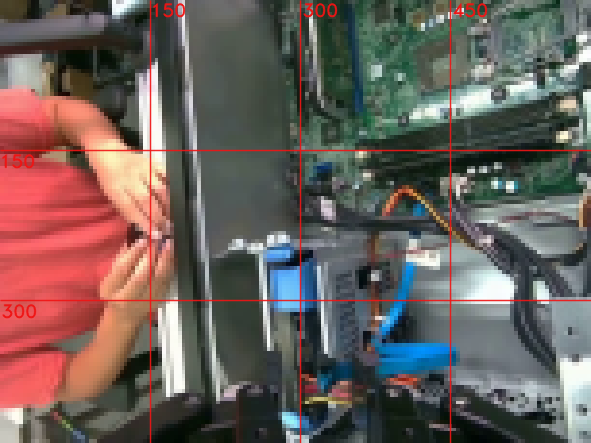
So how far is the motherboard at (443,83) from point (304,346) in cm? About 23.8 centimetres.
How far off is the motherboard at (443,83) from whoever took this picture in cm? Around 30.1 centimetres.
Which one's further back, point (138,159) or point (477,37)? Point (138,159) is the farther one.
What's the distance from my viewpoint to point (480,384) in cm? The depth is 30.0 centimetres.
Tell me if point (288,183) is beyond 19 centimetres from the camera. Yes.
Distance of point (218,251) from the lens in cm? Approximately 26.6 centimetres.
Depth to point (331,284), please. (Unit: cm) That's 23.4 centimetres.
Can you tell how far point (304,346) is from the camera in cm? About 22.4 centimetres from the camera.
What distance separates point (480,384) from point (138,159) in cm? About 51.2 centimetres apart.
